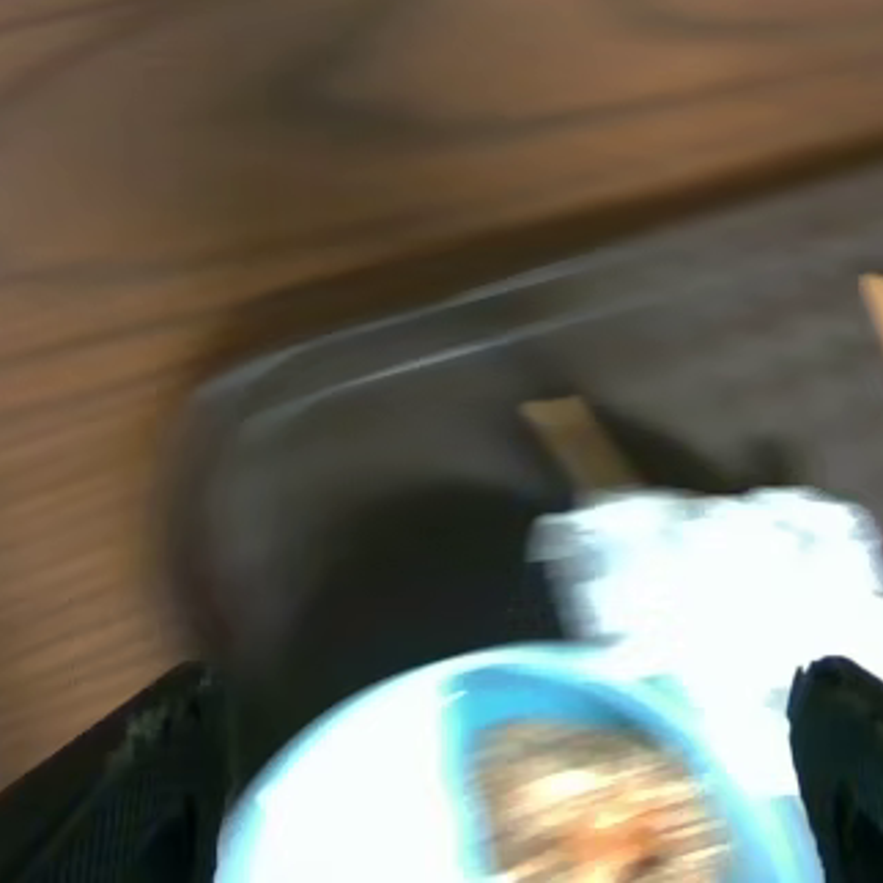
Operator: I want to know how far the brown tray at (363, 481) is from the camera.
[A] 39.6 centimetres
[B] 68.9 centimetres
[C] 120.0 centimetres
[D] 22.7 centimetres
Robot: [D] 22.7 centimetres
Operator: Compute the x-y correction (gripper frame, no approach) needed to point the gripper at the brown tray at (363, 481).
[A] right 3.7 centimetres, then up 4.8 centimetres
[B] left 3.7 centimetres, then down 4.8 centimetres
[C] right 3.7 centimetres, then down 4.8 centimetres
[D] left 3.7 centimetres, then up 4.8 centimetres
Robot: [B] left 3.7 centimetres, then down 4.8 centimetres
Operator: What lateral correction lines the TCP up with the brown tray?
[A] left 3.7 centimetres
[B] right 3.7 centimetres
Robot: [A] left 3.7 centimetres
